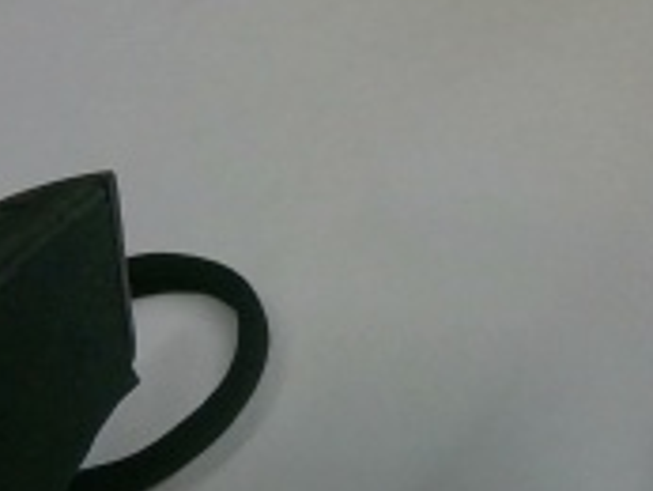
Input: I'd like the distance from the camera to the spot at pixel <281, 186>.
Output: 18.9 cm
Input: From the spot at pixel <205, 186>, how far is the spot at pixel <318, 137>?
Output: 2.9 cm
Input: I want to know how far the spot at pixel <205, 186> is from the camera.
Output: 19.1 cm
Input: Is the spot at pixel <96, 209> nearer the camera than the spot at pixel <318, 137> is? True or false?
Output: true
